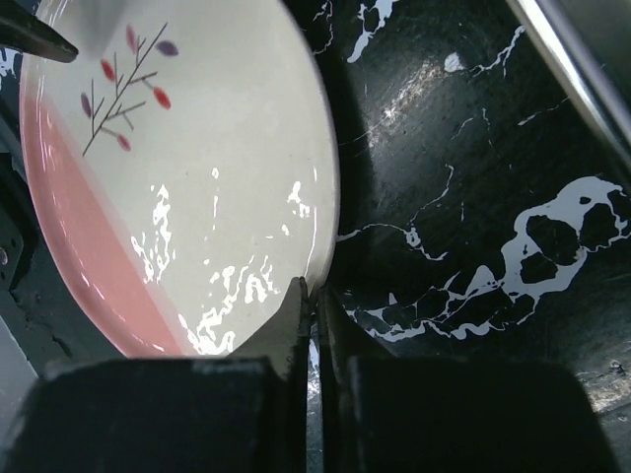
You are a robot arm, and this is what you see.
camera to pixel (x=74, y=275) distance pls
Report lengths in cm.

Pixel (x=74, y=275) sits about 24.0 cm away.

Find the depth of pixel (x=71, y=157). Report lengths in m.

Roughly 0.218 m from the viewpoint.

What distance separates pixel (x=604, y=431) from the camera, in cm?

Close to 12.1 cm.

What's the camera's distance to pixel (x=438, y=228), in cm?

It's roughly 13.3 cm from the lens.

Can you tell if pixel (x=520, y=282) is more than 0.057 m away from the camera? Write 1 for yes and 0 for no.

1

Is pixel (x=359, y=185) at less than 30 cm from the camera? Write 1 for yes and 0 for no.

1

